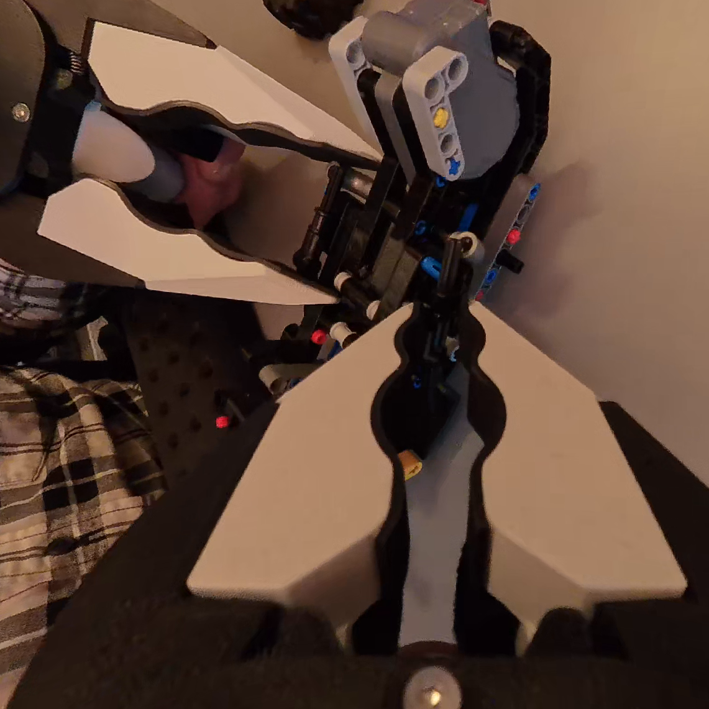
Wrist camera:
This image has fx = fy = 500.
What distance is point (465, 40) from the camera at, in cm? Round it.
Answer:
Around 12 centimeters
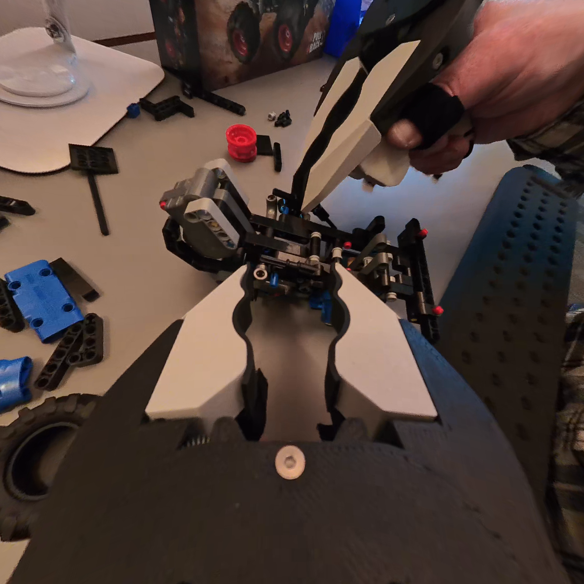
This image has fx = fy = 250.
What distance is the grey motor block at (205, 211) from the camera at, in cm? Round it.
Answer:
Around 12 centimeters
